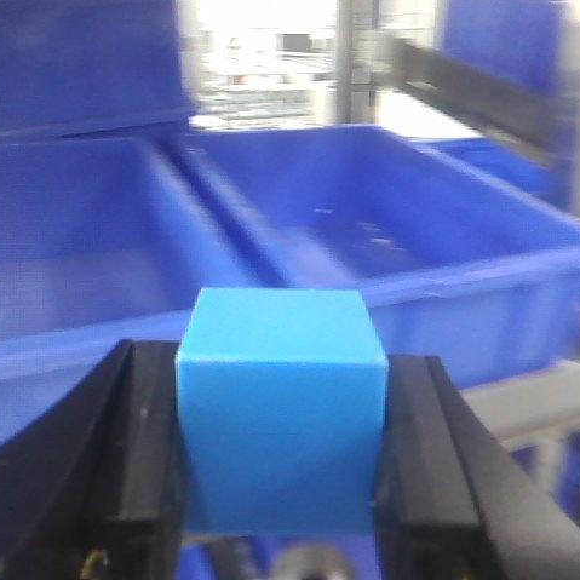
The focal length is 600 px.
If this photo were flipped horizontally, which side would the big blue bin at 475,276 be on, left or right?
=> Left
Which side of the image centre has room free of the big blue bin at 475,276, right or left?
=> Left
